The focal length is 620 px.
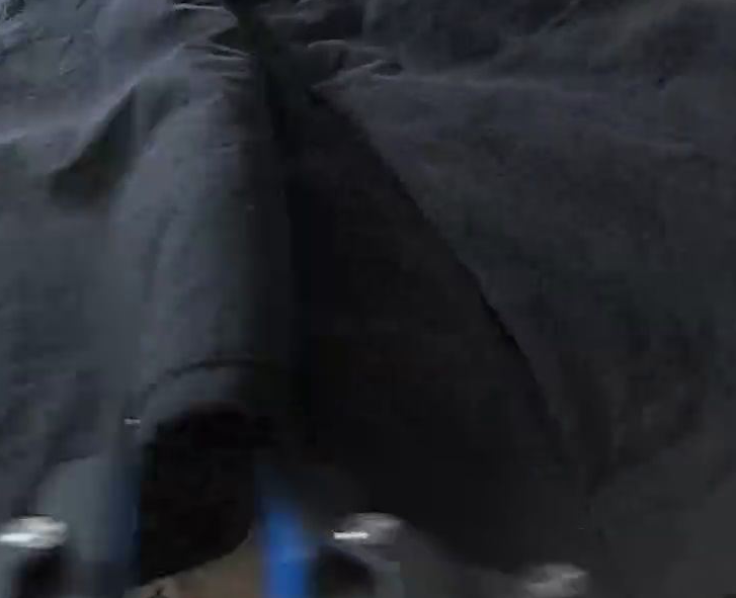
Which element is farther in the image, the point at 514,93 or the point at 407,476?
the point at 514,93

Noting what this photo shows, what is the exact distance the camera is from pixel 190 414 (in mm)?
106

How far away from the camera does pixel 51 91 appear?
17.6cm

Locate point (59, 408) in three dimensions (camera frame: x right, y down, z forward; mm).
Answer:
(-71, 27, 133)

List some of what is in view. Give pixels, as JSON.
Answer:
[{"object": "sleeve cuff", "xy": [192, 433]}]

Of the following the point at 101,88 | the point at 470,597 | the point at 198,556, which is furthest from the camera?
the point at 101,88

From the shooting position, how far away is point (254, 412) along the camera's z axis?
10.8 cm

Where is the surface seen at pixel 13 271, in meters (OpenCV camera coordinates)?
(-0.093, -0.007, 0.147)

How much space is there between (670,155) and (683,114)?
22 millimetres

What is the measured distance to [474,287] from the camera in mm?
165

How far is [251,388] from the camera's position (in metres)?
0.108

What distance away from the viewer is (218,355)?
10.8 cm

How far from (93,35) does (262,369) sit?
144 millimetres

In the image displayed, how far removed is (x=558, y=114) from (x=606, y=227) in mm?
48

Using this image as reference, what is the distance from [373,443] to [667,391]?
8.2cm

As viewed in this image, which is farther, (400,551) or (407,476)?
(407,476)

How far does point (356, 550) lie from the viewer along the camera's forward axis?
8.1 cm

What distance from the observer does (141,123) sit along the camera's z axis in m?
0.156
